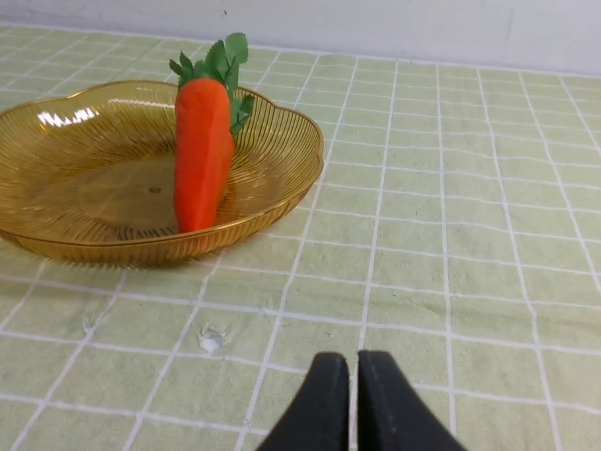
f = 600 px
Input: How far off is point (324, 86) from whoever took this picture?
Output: Estimated at 66.5 cm.
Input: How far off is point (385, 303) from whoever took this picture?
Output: Estimated at 35.3 cm.
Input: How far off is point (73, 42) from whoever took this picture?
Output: Estimated at 76.0 cm.
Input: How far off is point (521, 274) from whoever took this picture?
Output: Estimated at 38.3 cm.
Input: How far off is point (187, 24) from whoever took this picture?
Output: Estimated at 78.7 cm.
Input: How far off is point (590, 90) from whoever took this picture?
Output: Estimated at 67.1 cm.
